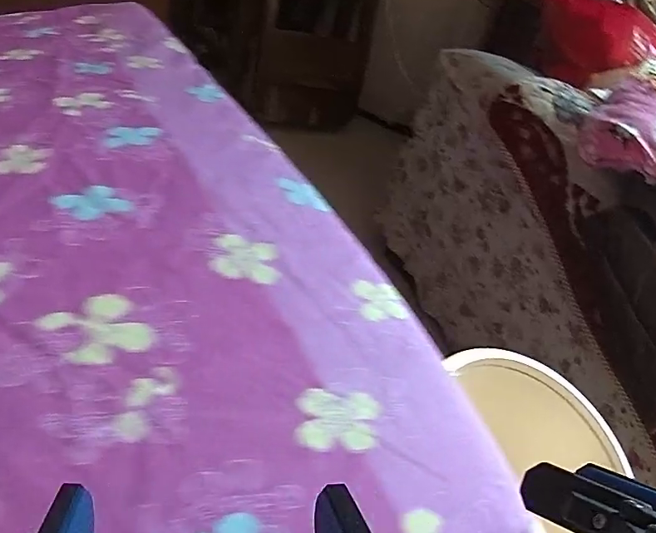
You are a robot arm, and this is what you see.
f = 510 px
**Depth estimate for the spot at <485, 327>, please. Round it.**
87cm

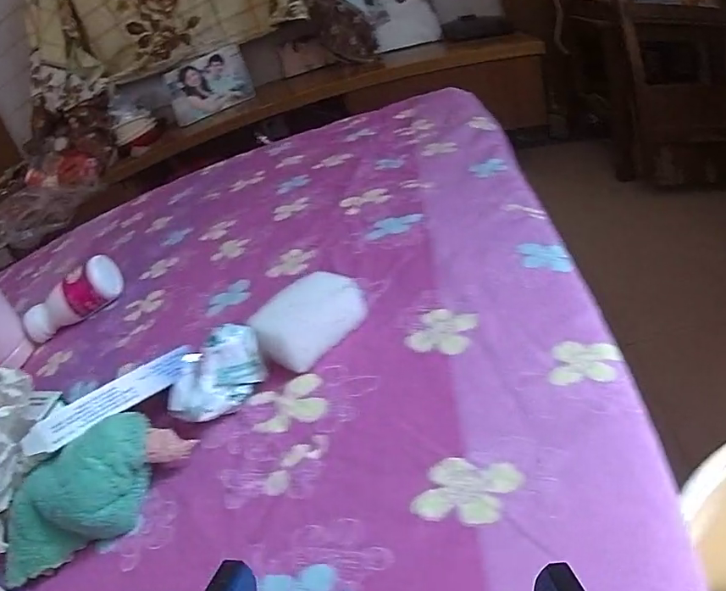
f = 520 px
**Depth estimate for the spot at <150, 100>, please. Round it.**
155cm

